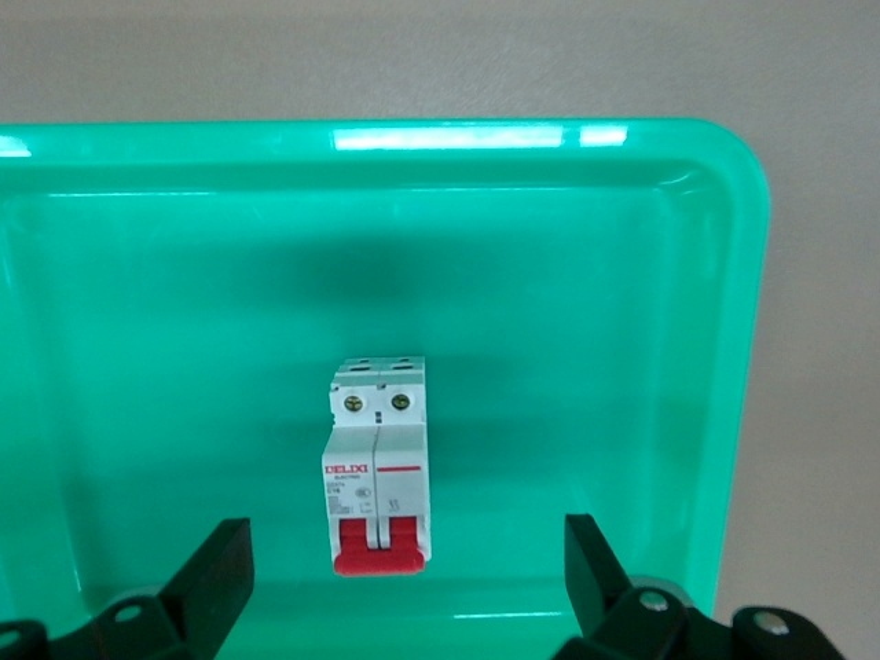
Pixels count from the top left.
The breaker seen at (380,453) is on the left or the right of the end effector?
left
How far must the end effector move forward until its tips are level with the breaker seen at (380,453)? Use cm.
2 cm
